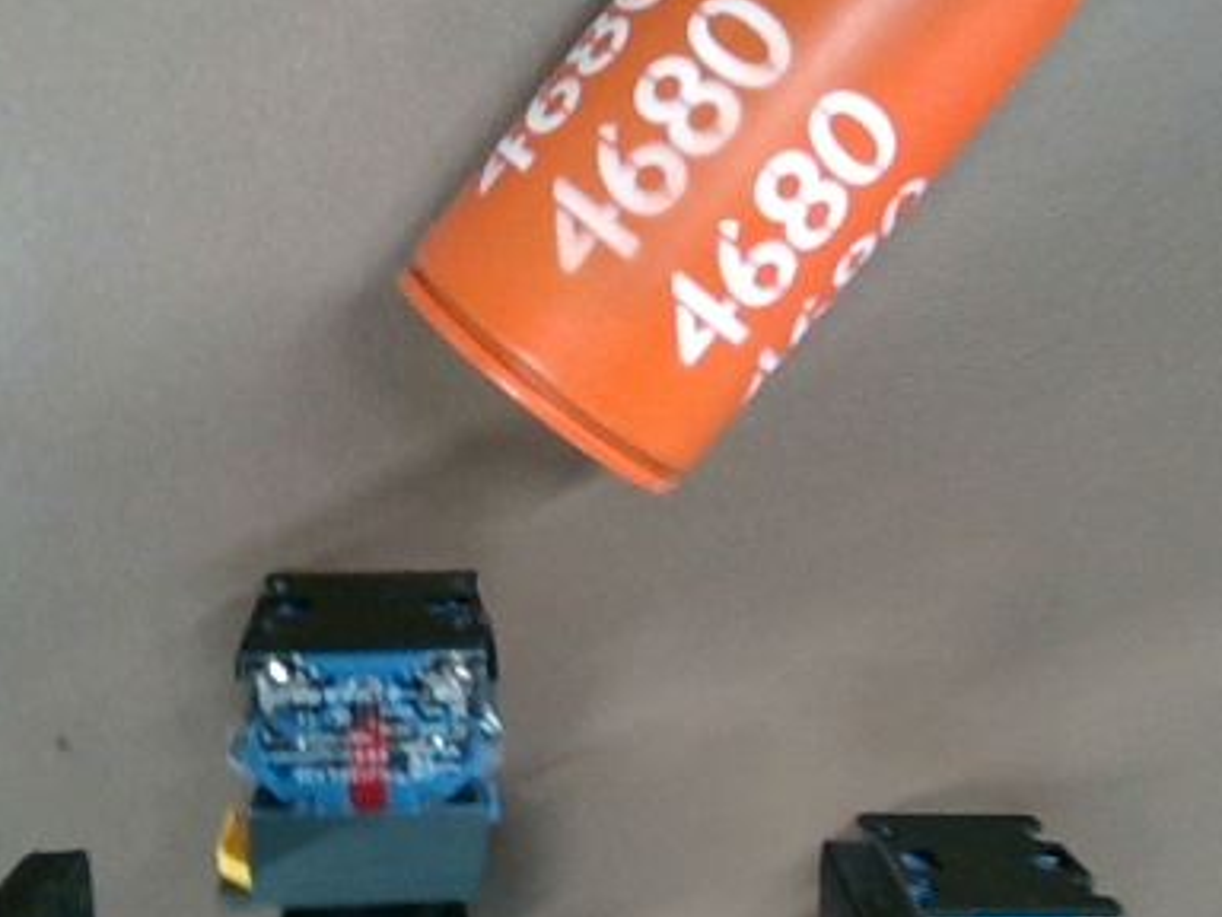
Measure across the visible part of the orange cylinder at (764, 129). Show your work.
Physical span ≈ 4.2 cm
Edges: (613, 4), (887, 231)
Span in the image = sqrt((887 - 613)^2 + (231 - 4)^2) = 356 px
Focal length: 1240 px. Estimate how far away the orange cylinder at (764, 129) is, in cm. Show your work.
Distance = focal length * physical span / span in the image = 1240 * 4.2 / 356 = 14.6 cm
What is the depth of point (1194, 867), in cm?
21.8
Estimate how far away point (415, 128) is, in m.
0.17
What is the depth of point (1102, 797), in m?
0.21
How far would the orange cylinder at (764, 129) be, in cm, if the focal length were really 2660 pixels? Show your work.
Distance = focal length * physical span / span in the image = 2660 * 4.2 / 356 = 31.4 cm
